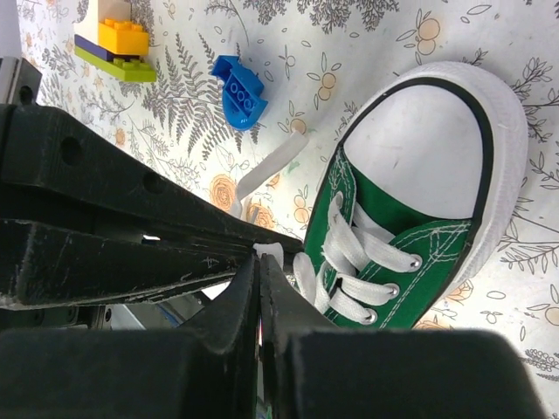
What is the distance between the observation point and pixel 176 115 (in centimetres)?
33.5

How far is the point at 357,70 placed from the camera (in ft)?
0.709

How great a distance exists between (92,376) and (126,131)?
0.410m

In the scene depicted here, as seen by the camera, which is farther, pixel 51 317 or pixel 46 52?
pixel 46 52

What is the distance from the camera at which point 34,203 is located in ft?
0.330

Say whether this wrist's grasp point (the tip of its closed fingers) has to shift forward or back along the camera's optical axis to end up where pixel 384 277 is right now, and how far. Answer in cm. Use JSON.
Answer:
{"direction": "forward", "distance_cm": 2.6}

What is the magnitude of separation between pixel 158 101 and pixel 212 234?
0.251 m

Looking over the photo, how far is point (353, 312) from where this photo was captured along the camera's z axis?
18.1 cm

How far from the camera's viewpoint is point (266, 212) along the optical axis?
11.48 inches

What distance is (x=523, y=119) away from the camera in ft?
0.510

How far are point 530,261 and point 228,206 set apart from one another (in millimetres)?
214

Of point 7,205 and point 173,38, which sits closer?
point 7,205

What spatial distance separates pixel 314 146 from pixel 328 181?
4.6 centimetres

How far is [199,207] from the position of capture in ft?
0.455

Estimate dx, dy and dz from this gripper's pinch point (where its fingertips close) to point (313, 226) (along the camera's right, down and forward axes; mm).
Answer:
(27, -10, 77)

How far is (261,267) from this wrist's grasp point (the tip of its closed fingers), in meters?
0.024

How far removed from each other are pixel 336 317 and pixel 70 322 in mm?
118

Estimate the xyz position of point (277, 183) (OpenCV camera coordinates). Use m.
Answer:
(-0.002, -0.019, 0.276)

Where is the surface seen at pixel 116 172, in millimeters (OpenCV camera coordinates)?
(-50, -11, 114)

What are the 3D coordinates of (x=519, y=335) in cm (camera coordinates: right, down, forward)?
(12.2, 6.4, 19.5)

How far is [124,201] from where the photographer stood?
0.115m

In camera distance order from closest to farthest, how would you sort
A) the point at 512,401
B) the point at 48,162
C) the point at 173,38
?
the point at 512,401 < the point at 48,162 < the point at 173,38

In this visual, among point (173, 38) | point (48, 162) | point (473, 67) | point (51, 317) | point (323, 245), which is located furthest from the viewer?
point (173, 38)

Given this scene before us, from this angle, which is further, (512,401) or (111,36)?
(111,36)

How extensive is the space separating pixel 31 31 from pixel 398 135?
562mm

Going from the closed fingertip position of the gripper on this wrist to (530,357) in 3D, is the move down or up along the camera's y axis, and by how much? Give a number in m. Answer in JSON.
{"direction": "down", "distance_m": 0.055}

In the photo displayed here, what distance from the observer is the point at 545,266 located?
0.180m
